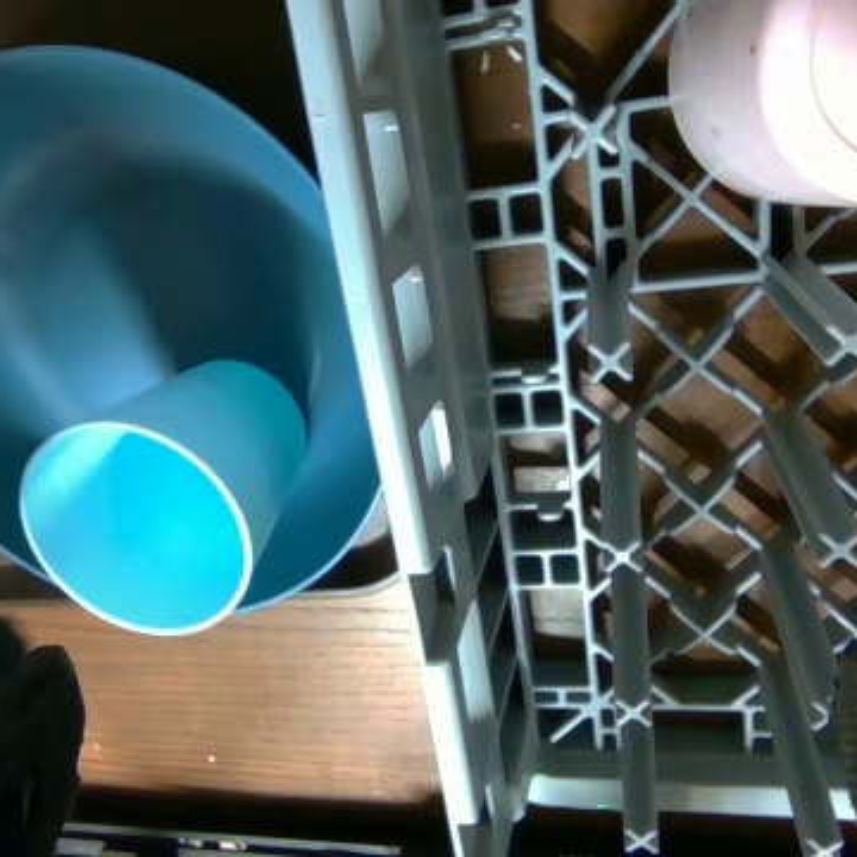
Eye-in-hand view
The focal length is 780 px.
Input: How far left/right must the TCP travel to sit in line with the grey lattice plastic rack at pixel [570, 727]? Measure in centimeters.
Output: right: 5.4
Input: What's the approach-axis offset to the small light blue cup at pixel [155, 486] from the fingertips? Measure in centimeters. Leave out the unit.
Output: 17.1
Input: What depth does the camera see the grey lattice plastic rack at? Measure in centimeters. Leave out the unit.
Output: 32.1
Input: Give me the side offset to the small light blue cup at pixel [155, 486], measured from the fingertips. Measure in centimeters.
Output: left: 10.3
